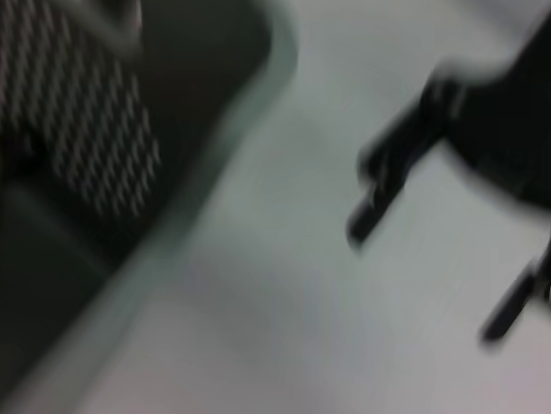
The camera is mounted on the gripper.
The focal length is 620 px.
Prompt: What's the depth of point (306, 388) in this frame in cm? Tell me briefly.
Response: Point (306, 388) lies at roughly 38.2cm from the camera.

Prompt: Looking at this photo, what's the depth of point (349, 158) in cm? Tell me briefly.
Response: The estimated depth of point (349, 158) from the camera is 53.1cm.

Prompt: What is the depth value of point (417, 368) in cm? Tell me briefly.
Response: The distance from the camera to point (417, 368) is 42.8cm.

Prompt: the depth at point (471, 303) in cm? Tell me briefly.
Response: Point (471, 303) appears at a camera distance of 48.9cm.

Prompt: Find the distance between point (213, 387) and point (417, 368). In cm, please. Tell me briefly.
Response: In the real scene, point (213, 387) and point (417, 368) are separated by 15.0cm, point to point.

